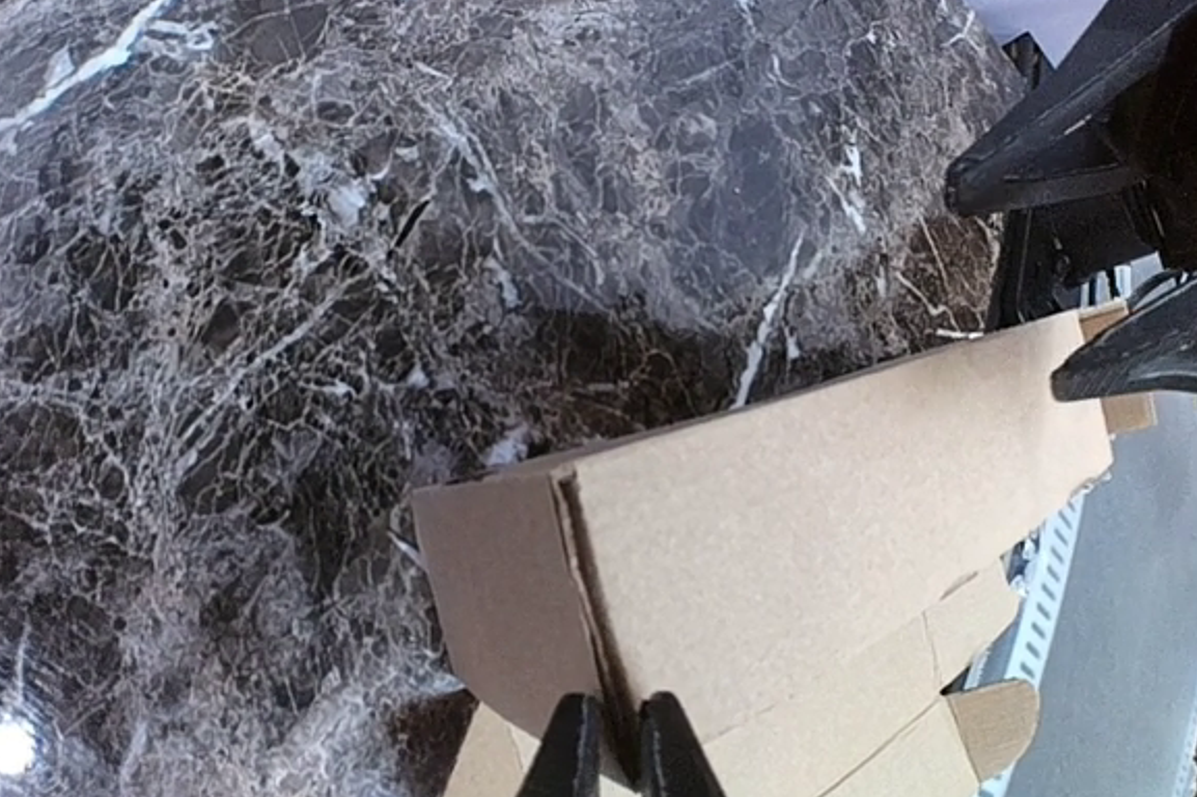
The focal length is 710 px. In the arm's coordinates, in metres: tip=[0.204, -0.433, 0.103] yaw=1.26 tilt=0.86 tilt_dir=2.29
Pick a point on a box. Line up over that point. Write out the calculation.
Box: at (718, 561)
Spot straight below the gripper: (515, 679)
Error right in the picture ~ 0.014 m
Error up in the picture ~ 0.024 m
Picture right, in the arm's axes = (cos(yaw), sin(yaw)) = (cos(1.26), sin(1.26)) = (0.306, 0.952)
Picture up, in the arm's axes = (-sin(yaw), cos(yaw)) = (-0.952, 0.306)
Move = error right * picture right + error up * picture up = 0.014 * (0.306, 0.952) + 0.024 * (-0.952, 0.306) = (-0.019, 0.021) m
Goal = tip + move = (0.204, -0.433) + (-0.019, 0.021) = (0.185, -0.412) m
Length of the move = sqrt((-0.019)**2 + 0.021**2) = 0.028 m
Already lined up (within 0.02 m)? 0.028 >= 0.02, so no
